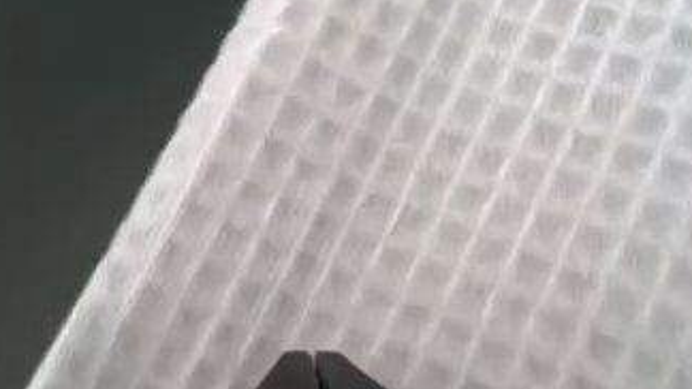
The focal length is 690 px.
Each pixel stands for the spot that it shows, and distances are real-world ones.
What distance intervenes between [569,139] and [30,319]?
114 millimetres

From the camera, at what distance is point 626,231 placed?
13.2 cm

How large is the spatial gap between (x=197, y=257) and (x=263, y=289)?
0.045 ft

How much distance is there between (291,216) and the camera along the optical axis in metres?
0.130

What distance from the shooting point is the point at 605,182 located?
0.134 m

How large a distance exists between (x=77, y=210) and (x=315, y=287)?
0.179 feet

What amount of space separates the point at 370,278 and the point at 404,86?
0.038 m

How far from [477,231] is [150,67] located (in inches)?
2.98

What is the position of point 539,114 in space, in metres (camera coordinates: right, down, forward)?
(0.036, -0.015, 0.139)

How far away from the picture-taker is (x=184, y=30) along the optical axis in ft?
0.487

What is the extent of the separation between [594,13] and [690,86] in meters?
0.022

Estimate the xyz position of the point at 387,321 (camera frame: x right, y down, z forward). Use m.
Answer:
(0.007, 0.024, 0.129)

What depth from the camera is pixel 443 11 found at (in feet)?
0.468

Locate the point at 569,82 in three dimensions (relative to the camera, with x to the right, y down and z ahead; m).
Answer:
(0.041, -0.021, 0.140)

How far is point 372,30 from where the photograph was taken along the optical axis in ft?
0.456

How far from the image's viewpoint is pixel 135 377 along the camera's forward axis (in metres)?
0.121

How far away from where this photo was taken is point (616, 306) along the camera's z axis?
12.9 cm

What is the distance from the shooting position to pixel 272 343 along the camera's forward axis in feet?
0.414
